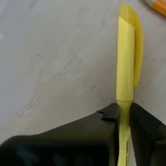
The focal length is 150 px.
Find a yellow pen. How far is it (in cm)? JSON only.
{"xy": [125, 60], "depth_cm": 10.0}
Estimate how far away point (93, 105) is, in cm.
10.7
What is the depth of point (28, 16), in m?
0.102
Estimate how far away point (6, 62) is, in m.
0.105
